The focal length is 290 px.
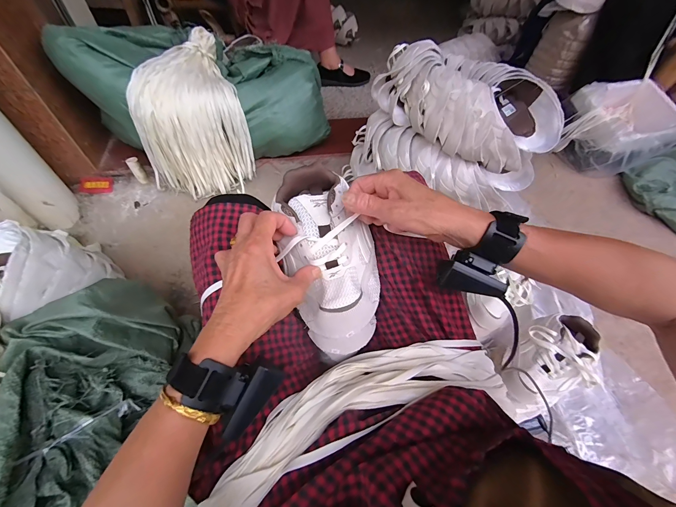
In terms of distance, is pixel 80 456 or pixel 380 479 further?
pixel 80 456

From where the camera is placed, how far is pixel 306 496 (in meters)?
0.230

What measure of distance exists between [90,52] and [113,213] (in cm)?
40.6

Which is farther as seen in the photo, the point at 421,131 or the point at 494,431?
the point at 421,131

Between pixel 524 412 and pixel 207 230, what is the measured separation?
70.0 centimetres

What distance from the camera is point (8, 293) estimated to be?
0.485m

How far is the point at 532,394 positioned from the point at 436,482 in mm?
480

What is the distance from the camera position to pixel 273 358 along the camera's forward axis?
1.091 feet

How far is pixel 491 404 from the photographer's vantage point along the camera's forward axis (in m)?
0.282

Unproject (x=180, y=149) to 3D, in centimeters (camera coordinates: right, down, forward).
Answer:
(-41.5, -27.4, 75.8)

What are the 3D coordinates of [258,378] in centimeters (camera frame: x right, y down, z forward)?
(-7.2, 11.3, 26.1)

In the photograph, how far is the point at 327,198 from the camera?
356 mm

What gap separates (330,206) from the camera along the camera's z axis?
349 mm

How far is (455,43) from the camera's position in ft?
4.179

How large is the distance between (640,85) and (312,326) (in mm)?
1474

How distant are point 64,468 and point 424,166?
0.864m

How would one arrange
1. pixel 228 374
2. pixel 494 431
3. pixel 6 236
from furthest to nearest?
pixel 6 236 > pixel 494 431 > pixel 228 374

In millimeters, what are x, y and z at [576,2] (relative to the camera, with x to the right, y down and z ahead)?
(805, -850, 974)

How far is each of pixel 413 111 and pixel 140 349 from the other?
0.746 meters

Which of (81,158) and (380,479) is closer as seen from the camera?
(380,479)

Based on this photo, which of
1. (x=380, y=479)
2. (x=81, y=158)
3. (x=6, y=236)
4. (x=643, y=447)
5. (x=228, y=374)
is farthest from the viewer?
(x=81, y=158)

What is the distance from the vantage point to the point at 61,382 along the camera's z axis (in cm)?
44.4

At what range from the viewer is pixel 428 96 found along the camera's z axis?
67.1cm
